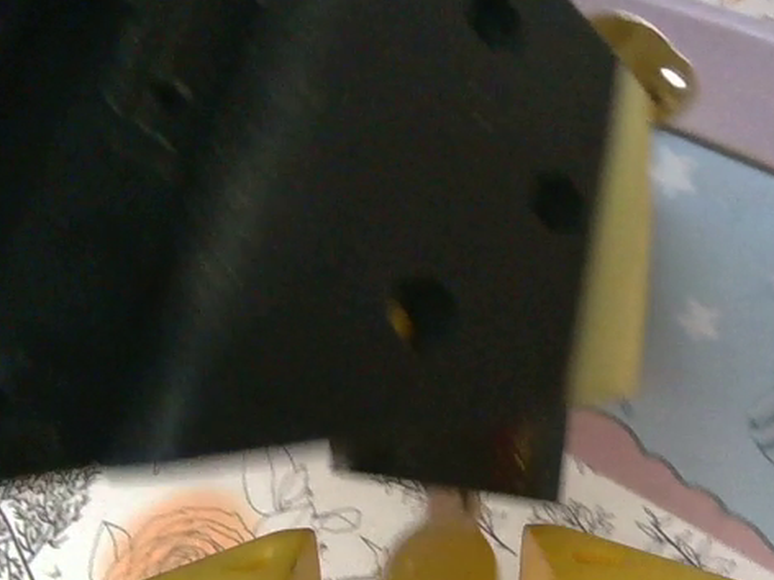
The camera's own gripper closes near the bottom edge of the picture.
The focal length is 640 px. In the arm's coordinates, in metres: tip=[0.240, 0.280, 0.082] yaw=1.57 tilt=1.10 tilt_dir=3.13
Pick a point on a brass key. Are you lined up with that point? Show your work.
Brass key: at (438, 575)
Where the gripper would land if it went straight down: (421, 559)
Error right in the picture: about 0.005 m
Error up in the picture: about 0.017 m (as if seen from straight overhead; perspective puts the point's pixel below the landing spot)
Picture right, in the arm's axes = (cos(yaw), sin(yaw)) = (cos(1.57), sin(1.57)) = (0.001, 1.000)
Picture up, in the arm's axes = (-sin(yaw), cos(yaw)) = (-1.000, 0.001)
Move = error right * picture right + error up * picture up = 0.005 * (0.001, 1.000) + 0.017 * (-1.000, 0.001) = (-0.017, 0.005) m
New position = tip + move = (0.240, 0.280) + (-0.017, 0.005) = (0.223, 0.285) m
Length of the move = sqrt((-0.017)^2 + 0.005^2) = 0.018 m
Lined up (within 0.02 m)? 0.018 < 0.02, so yes
